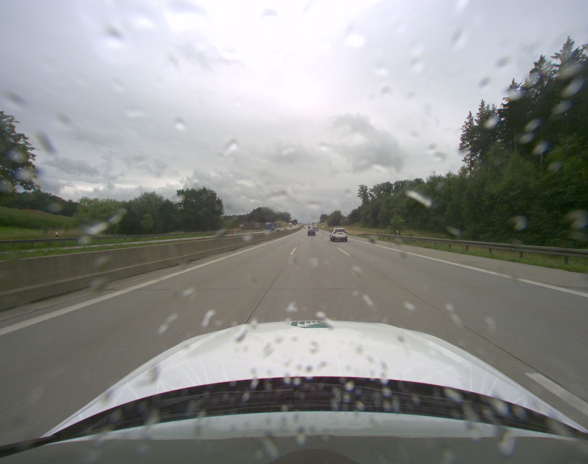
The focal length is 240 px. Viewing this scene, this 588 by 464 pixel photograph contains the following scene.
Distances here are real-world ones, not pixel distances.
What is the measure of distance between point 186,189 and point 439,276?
7406 centimetres

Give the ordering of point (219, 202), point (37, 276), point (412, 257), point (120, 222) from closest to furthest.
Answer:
1. point (37, 276)
2. point (412, 257)
3. point (120, 222)
4. point (219, 202)

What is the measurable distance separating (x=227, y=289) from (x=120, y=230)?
68.0 m

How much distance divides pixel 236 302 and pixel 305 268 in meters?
4.70

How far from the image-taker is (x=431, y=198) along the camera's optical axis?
52787mm

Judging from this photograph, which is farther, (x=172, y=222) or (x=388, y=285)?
(x=172, y=222)

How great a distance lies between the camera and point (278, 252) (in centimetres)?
1675

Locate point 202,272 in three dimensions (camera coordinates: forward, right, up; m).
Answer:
(9.16, -3.32, -1.45)

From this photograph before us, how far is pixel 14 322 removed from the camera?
439cm

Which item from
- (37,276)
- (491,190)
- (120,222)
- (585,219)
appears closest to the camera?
(37,276)

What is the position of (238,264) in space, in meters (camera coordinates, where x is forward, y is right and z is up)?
(11.15, -2.44, -1.41)

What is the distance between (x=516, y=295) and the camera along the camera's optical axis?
5224 mm

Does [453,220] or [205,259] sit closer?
[205,259]

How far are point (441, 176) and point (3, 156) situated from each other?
7961 cm

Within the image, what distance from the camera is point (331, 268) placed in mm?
9399

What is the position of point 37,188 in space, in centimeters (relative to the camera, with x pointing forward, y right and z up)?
(2854, -2815, 471)

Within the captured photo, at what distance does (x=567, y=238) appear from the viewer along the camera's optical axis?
2825 cm

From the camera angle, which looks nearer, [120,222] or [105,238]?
[105,238]

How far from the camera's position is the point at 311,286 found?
21.3 feet

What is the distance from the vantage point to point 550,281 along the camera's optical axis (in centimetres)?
640

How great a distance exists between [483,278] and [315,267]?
547cm

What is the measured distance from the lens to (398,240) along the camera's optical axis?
984 inches

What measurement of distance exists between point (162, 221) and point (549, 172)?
75.3 meters
